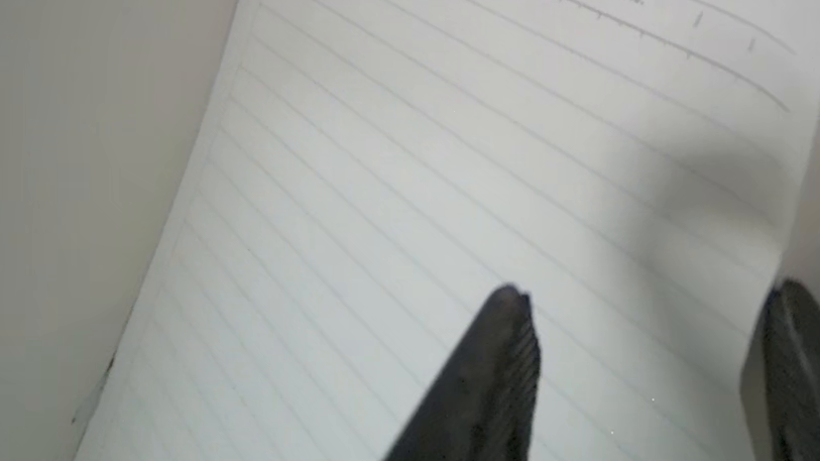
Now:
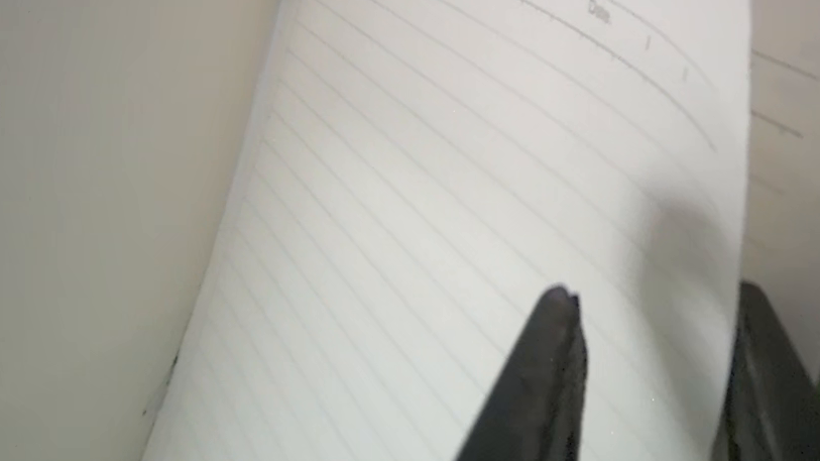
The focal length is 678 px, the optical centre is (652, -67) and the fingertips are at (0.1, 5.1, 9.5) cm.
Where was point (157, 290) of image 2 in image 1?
[101, 284]
